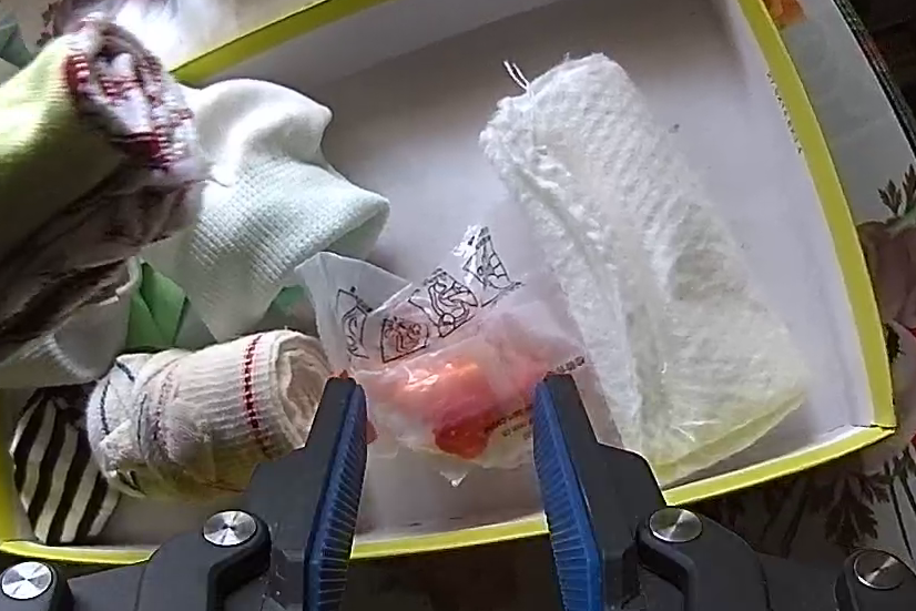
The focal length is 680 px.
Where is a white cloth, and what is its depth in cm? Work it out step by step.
Position in the image: (280, 189)
Opposite edges: (142, 259), (324, 138)
Size in pixels = √((324 - 142)² + (259 - 138)²) = 219 px
Actual size ≈ 6.4 cm
Distance = focal length · actual size / size in pixels = 680 · 6.4 / 219 = 19.9 cm
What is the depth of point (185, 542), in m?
0.075
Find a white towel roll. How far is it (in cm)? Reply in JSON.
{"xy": [634, 266], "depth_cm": 15.3}
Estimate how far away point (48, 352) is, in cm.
18.1
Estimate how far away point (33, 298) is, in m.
0.114
